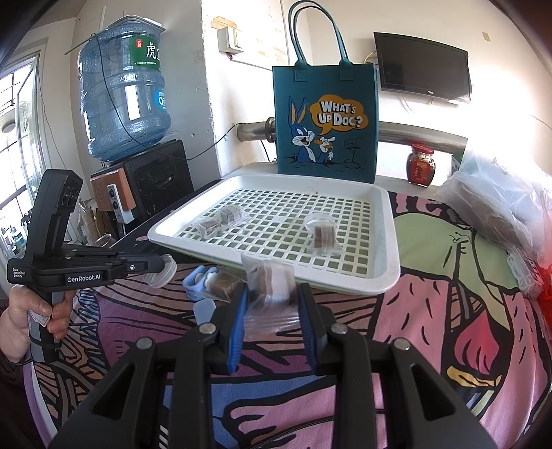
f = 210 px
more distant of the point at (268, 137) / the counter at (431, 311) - The point at (268, 137).
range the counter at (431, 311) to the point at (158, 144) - 677 mm.
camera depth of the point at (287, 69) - 402 mm.
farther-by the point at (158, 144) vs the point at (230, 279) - 294 mm.
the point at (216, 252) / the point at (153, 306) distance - 97 mm.
